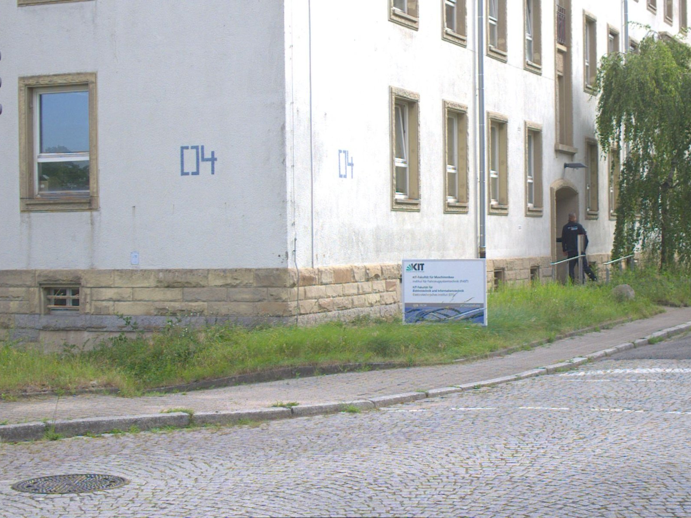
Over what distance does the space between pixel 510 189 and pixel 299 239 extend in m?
11.7

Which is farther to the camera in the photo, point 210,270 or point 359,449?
point 210,270

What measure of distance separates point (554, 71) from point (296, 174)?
49.5 ft

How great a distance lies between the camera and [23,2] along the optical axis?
24962 millimetres

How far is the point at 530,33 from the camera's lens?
113 feet

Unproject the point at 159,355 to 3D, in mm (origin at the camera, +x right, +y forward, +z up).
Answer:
(-2704, 21518, -1395)

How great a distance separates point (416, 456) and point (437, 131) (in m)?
18.4

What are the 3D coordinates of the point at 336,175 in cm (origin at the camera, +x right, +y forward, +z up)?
(-15, 2426, 136)

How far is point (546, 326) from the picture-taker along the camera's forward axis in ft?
76.6

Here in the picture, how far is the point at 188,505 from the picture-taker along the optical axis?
8924mm

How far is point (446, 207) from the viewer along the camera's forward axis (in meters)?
29.2

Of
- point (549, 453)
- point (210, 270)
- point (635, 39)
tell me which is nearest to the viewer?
point (549, 453)

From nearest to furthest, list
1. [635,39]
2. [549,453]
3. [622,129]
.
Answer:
[549,453] → [622,129] → [635,39]

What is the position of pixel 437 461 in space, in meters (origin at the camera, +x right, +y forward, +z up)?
(0.65, 10.50, -1.43)

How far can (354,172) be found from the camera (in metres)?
25.0

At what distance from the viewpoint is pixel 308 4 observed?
2326 centimetres

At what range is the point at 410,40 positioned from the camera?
27.4 metres

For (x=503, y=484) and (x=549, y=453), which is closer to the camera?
(x=503, y=484)

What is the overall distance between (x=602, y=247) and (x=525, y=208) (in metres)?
7.54

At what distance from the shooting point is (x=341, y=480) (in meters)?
9.81

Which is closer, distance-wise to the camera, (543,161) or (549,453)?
(549,453)

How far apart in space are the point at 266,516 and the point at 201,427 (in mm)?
5143

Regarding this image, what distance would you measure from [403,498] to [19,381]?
695 cm
